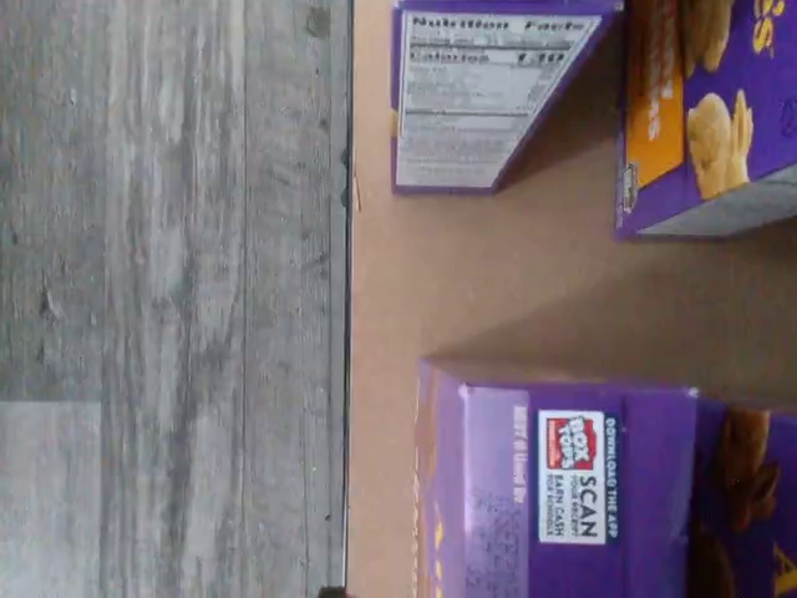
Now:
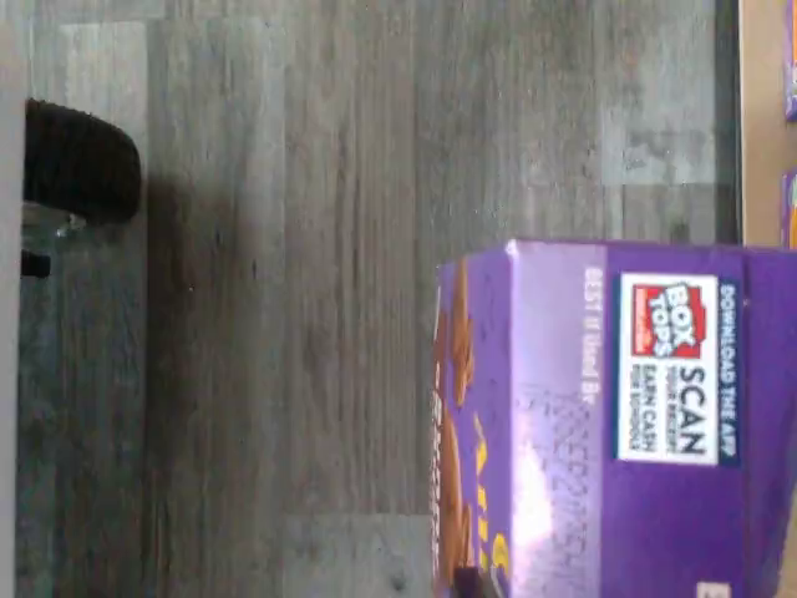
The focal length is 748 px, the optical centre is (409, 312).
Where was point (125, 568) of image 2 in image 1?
out of view
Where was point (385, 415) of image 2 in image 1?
out of view
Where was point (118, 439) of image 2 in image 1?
out of view
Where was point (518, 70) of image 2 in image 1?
out of view
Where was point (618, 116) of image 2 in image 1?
out of view
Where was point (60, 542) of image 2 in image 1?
out of view
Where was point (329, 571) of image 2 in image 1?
out of view
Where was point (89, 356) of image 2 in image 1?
out of view
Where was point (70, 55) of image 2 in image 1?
out of view
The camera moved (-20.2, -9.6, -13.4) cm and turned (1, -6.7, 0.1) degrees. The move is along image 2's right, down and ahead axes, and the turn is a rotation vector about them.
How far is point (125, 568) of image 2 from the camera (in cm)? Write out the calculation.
Match in image 1: out of view, so can't triangulate
Depth ≈ 58.4 cm
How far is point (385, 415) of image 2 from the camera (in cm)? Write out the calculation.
Match in image 1: out of view, so can't triangulate
Depth ≈ 57.1 cm
